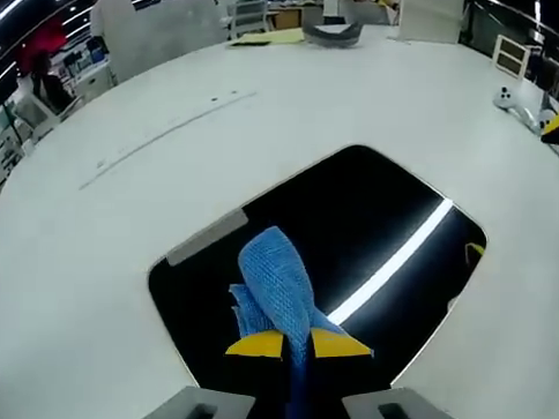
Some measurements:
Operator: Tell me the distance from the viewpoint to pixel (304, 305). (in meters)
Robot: ~0.109 m.
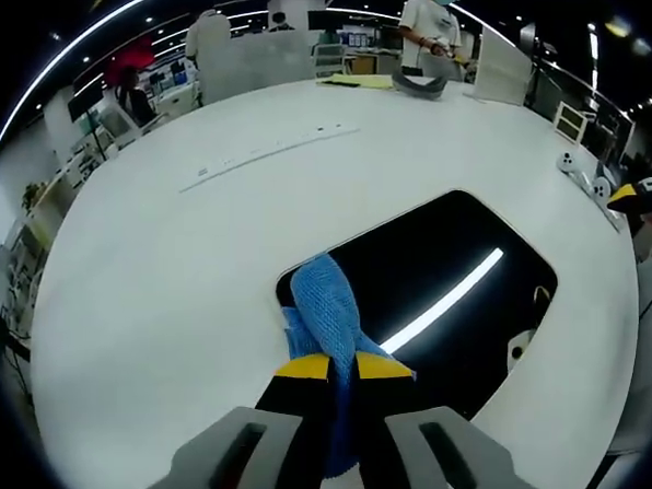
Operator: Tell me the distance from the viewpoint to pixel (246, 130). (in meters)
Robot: ~0.382 m.
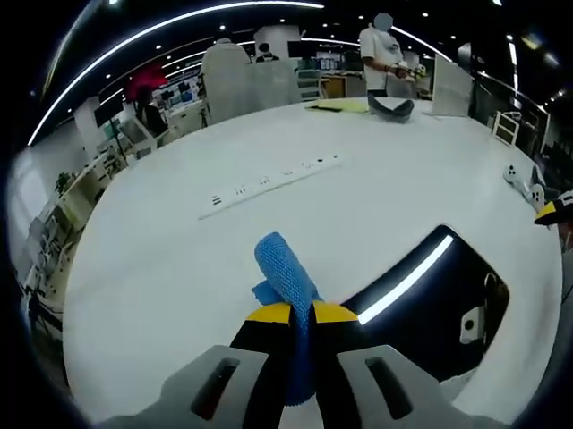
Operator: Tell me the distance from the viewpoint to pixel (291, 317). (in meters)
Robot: ~0.088 m.
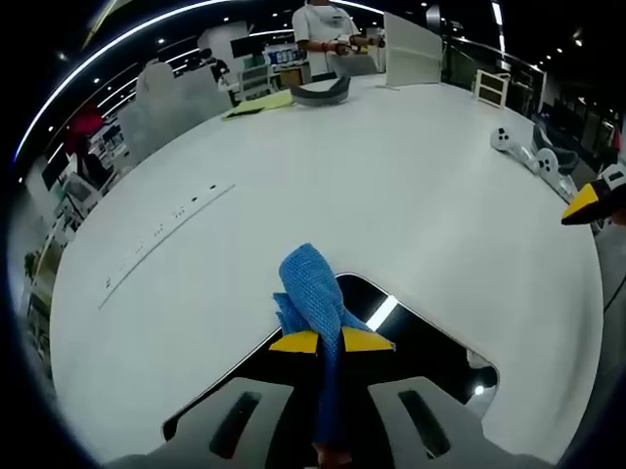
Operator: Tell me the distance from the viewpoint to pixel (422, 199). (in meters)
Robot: ~0.203 m.
